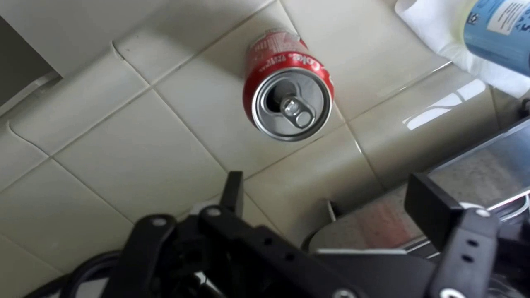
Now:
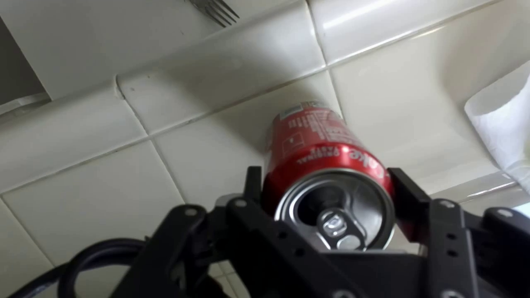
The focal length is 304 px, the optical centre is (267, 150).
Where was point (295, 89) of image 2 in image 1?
[257, 20]
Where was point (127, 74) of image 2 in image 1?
[120, 37]
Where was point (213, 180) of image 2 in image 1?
[210, 111]
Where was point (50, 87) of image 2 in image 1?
[57, 65]
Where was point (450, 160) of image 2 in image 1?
[393, 54]
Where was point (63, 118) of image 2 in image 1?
[82, 84]
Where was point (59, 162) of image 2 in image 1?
[88, 121]
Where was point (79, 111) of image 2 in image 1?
[93, 76]
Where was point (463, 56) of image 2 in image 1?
out of view
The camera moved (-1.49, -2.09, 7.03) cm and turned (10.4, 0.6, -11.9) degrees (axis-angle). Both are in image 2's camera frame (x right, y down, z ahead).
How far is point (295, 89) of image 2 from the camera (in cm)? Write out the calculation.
Same point in image 1: (257, 20)
Lens distortion: small
Without the rotation = (257, 20) rotated by (-10.4, -0.6, 11.9) degrees = (274, 81)
Shift in x = 274 - 295 = -21 px
Pixels from centre = 274 - 267 = 7 px
Depth = (focal length * move right - pixels from centre * move ahead) / shift = (304 * (-1.49) - 7 * 7.03) / (-21) = (-452.96 - 49.21) / (-21) = -502.17 / (-21) = 23.9 cm
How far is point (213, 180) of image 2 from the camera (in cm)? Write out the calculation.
Same point in image 1: (210, 111)
Lens distortion: small
Without the rotation = (210, 111) rotated by (-10.4, -0.6, 11.9) degrees = (211, 155)
Shift in y = 155 - 180 = -25 px
Pixels from centre = 155 - 150 = 5 px
Depth = (focal length * move down - pixels from centre * move ahead) / shift = (304 * (-2.09) - 5 * 7.03) / (-25) = (-635.36 - 35.15) / (-25) = -670.51 / (-25) = 26.8 cm
